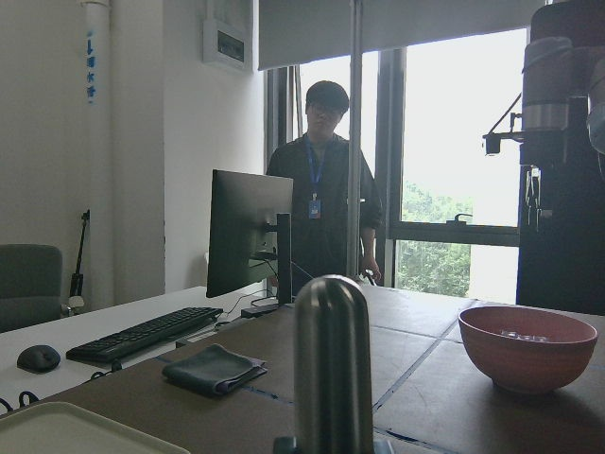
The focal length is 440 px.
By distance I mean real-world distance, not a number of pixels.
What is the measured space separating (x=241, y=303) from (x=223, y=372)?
2.895 feet

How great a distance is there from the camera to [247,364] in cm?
71.7

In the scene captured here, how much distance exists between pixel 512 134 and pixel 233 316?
3.163 feet

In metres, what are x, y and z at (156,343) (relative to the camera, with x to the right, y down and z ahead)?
(-0.376, 0.293, 1.129)

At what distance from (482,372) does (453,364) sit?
8.9 cm

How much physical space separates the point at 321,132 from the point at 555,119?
1.42 meters

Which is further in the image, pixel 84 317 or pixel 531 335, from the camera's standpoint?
pixel 84 317

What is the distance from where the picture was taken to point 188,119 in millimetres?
2406

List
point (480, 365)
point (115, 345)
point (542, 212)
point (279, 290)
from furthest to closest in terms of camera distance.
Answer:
point (279, 290)
point (115, 345)
point (542, 212)
point (480, 365)

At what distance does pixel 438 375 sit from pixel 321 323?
2.204 feet

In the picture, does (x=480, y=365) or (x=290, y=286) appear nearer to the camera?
(x=480, y=365)

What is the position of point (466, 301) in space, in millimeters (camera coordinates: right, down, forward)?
(452, 198, 1218)

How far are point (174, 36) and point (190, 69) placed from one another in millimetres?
183

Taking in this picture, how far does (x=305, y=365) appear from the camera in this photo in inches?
4.56

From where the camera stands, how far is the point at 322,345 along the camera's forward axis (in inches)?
4.47

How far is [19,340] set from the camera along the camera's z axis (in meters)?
1.14

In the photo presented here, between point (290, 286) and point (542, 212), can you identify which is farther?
point (290, 286)

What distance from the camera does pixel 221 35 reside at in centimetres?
251.6

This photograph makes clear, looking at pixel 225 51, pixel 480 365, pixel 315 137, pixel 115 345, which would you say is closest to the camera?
pixel 480 365

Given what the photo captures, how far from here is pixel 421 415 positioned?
0.58 meters

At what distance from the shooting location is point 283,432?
1.762 ft

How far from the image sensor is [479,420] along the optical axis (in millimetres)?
572

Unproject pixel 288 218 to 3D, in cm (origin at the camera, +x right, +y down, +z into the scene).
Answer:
(-4.2, -3.4, 128.3)
